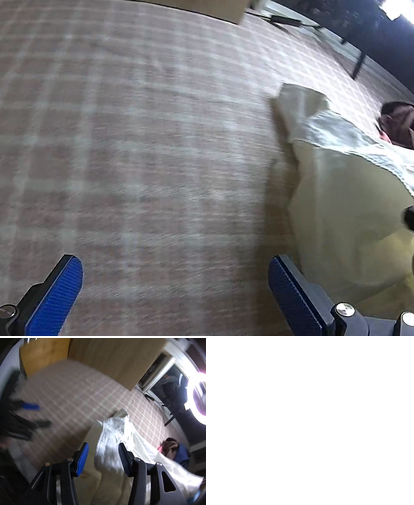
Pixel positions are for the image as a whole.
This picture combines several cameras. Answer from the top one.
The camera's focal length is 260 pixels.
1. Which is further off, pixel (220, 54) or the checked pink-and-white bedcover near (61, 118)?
Pixel (220, 54).
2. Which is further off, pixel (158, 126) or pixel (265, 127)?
Pixel (265, 127).
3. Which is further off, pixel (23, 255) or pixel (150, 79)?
Pixel (150, 79).
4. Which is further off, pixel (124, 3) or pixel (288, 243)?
Pixel (124, 3).
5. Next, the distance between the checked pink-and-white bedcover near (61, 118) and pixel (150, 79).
114mm.
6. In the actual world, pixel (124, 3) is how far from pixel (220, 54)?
187mm.
